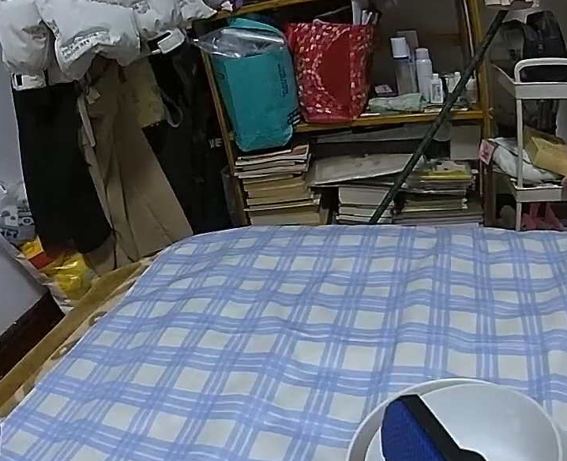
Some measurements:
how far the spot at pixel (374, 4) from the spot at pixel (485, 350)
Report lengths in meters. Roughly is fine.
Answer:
1.03
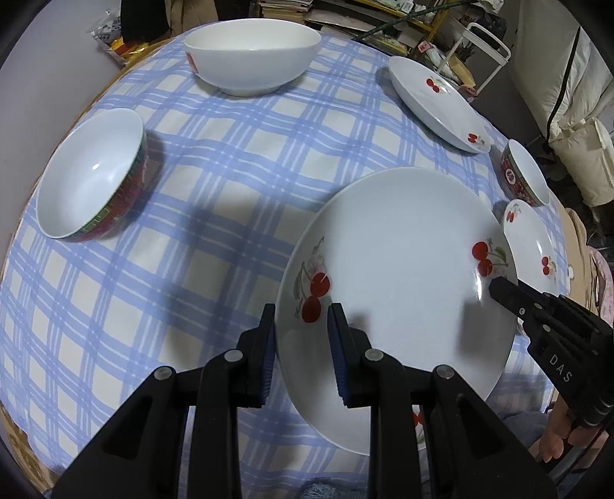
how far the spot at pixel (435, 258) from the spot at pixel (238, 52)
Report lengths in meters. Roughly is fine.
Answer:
0.21
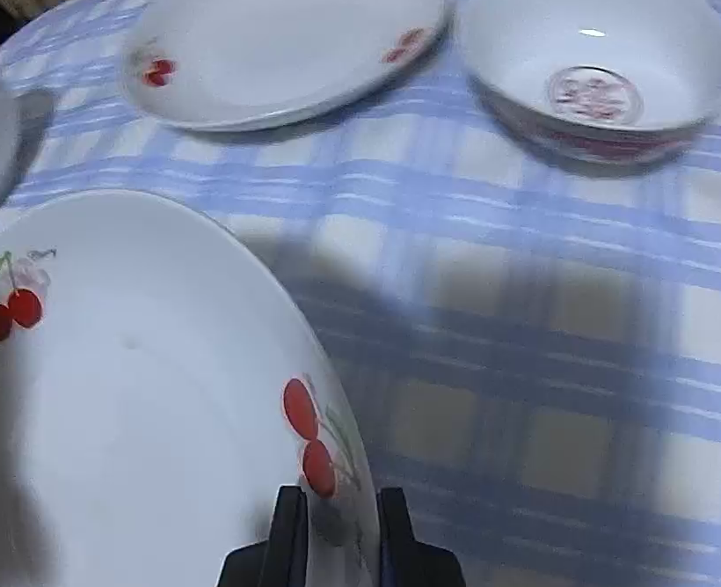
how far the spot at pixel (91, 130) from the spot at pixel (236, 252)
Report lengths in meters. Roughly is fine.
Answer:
0.26
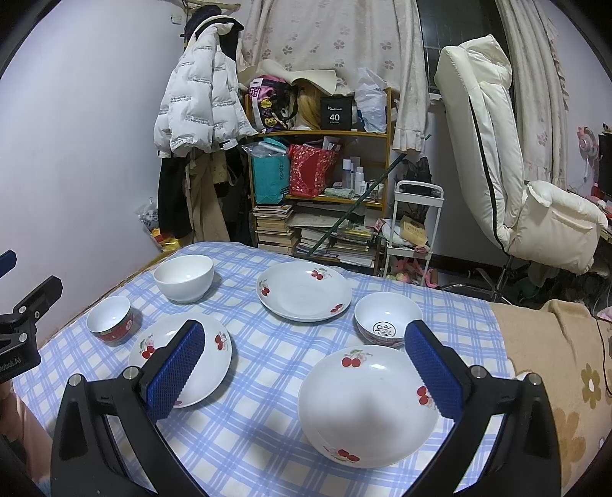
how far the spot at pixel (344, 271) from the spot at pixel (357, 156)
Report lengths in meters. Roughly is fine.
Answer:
0.78
